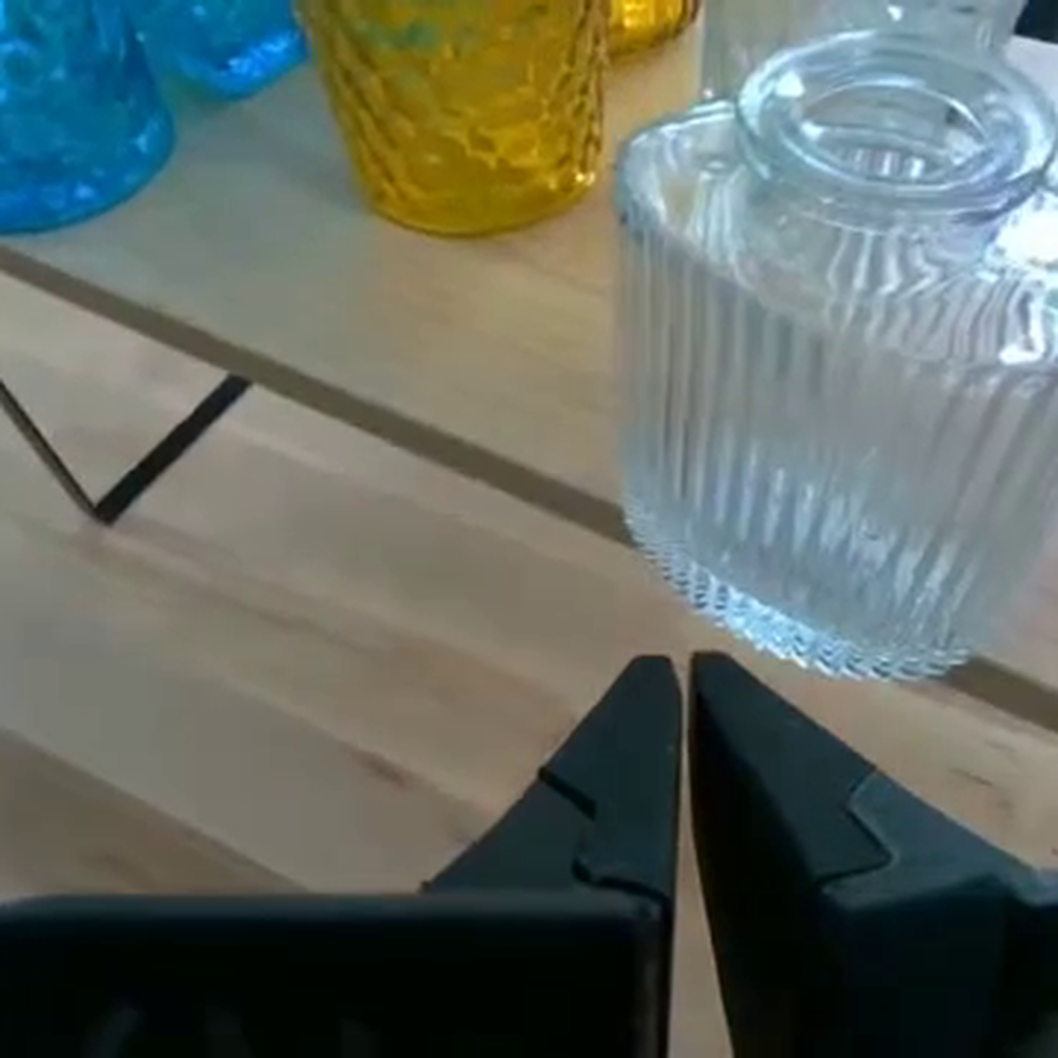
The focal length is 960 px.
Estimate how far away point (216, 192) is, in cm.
23.3
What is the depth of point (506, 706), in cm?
30.9
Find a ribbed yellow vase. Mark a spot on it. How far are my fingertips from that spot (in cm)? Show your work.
Where the fingertips would meet: pixel (679, 691), depth ≈ 10.9 cm
Ribbed yellow vase: pixel (462, 77), depth ≈ 18.8 cm
Ahead = object depth - fingertip depth = 18.8 - 10.9 = 7.9 cm
Right of the fingertips ≈ -3.5 cm
Down from the fingertips ≈ -10.8 cm
Distance = √(ahead² + right² + down²) = √(7.9² + (-3.5)² + (-10.8)²) = 13.8 cm
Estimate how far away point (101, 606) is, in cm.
33.7
